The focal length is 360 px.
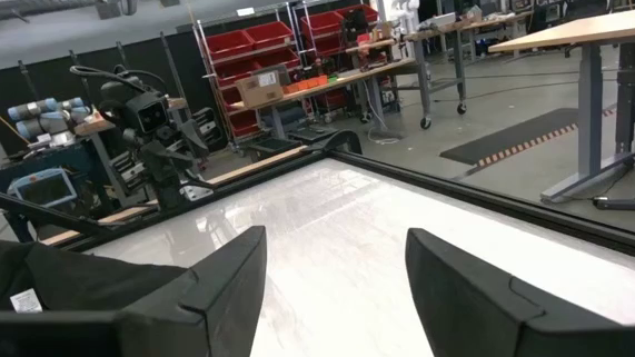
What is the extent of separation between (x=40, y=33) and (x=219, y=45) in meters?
1.85

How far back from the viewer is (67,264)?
452 mm

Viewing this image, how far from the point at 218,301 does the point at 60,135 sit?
2.84m

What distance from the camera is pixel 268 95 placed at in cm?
284.5

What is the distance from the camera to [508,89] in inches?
152.05

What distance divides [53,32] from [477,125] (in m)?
4.18

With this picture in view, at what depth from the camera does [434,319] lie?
0.287 ft

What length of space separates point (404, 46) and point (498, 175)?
6.015 ft

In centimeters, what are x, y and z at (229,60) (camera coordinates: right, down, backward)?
(-84.9, -113.6, -342.8)

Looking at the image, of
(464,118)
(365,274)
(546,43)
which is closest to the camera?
(365,274)

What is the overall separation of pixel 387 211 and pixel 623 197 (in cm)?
168.9

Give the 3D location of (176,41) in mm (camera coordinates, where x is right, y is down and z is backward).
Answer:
(-1391, -1345, -3467)

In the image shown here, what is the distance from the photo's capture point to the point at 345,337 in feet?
1.10

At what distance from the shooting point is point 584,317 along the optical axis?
0.06 m

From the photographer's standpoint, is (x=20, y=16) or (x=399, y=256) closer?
(x=399, y=256)

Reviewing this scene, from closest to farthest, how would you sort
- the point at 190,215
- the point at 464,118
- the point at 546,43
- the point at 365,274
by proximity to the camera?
the point at 365,274 < the point at 190,215 < the point at 546,43 < the point at 464,118

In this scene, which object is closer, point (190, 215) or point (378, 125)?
point (190, 215)

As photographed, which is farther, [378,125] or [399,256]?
[378,125]

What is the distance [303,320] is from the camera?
368mm

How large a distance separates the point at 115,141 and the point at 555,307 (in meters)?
2.88

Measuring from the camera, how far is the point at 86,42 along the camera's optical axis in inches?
142.42

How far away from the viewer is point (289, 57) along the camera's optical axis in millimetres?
3587

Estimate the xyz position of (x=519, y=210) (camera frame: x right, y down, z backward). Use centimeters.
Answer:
(24.7, 3.9, -44.6)
